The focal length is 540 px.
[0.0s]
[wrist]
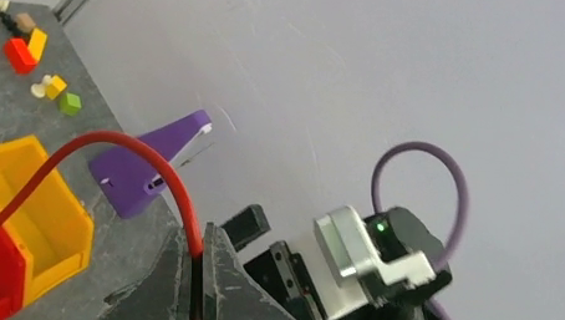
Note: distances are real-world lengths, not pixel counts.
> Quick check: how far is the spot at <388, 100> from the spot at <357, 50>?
8.8 cm
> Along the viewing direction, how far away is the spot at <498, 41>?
76.8 cm
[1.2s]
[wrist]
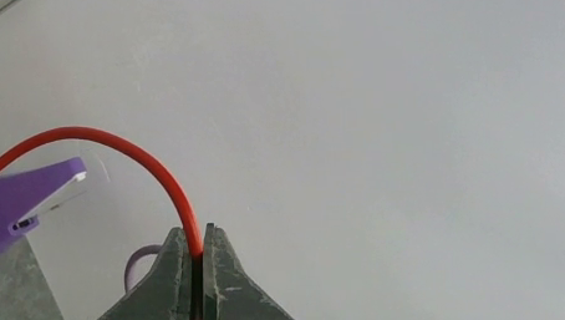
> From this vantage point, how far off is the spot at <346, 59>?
84.4 cm
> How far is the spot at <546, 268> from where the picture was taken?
81.7 cm
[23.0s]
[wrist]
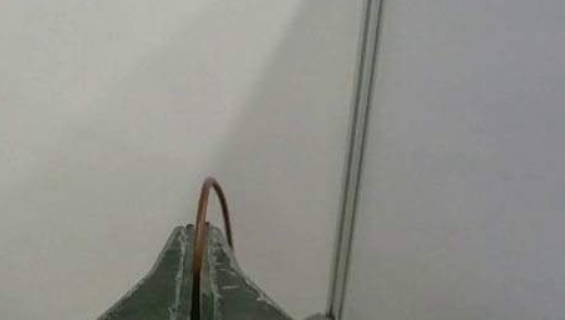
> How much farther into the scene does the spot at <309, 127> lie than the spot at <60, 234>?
28.1 cm
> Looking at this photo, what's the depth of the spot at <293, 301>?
115.7 cm
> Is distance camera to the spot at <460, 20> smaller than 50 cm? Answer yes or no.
No
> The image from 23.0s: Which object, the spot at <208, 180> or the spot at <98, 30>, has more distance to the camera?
The spot at <208, 180>
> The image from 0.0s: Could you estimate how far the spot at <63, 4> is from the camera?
98.2 cm
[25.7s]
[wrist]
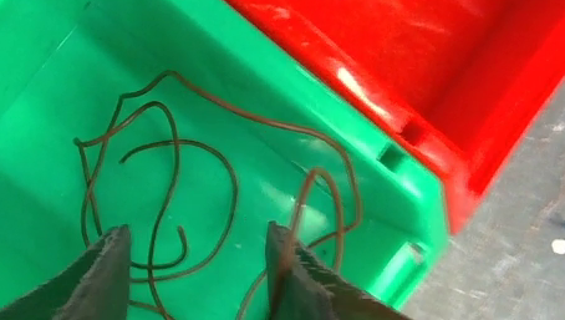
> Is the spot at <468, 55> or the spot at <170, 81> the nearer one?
The spot at <170, 81>
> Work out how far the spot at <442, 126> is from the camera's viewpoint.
23.3 cm
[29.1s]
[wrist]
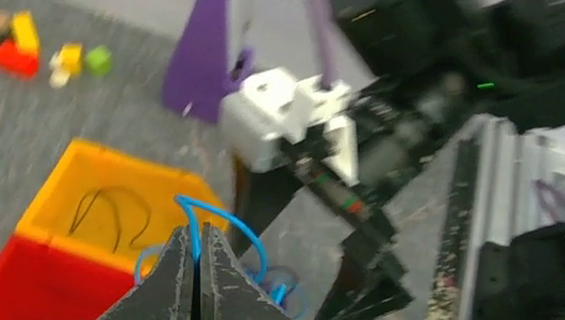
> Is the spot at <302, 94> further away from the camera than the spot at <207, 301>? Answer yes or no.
Yes
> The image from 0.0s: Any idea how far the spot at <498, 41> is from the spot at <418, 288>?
46.7 cm
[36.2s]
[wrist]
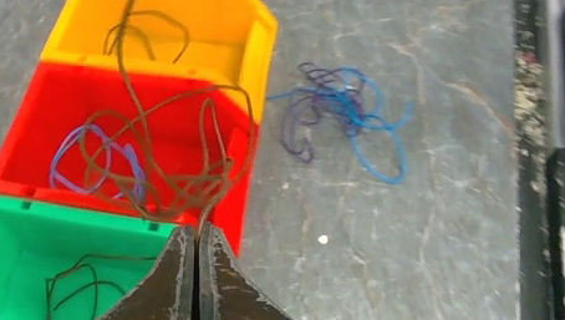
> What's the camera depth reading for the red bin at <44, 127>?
40.4 cm
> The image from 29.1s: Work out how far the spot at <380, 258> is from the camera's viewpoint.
29.2 cm
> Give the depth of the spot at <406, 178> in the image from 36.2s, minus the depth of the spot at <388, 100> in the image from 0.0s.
-35.6 cm
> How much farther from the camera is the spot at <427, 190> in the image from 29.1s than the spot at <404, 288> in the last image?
27.6 cm
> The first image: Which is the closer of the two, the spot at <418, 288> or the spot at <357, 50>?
The spot at <418, 288>
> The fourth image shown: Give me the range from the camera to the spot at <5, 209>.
20.4 cm
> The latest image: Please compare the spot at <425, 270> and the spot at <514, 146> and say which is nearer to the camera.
The spot at <425, 270>
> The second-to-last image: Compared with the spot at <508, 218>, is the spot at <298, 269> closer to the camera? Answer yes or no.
Yes
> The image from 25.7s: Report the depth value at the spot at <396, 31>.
24.7 cm
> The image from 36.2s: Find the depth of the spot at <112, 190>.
43.5 cm
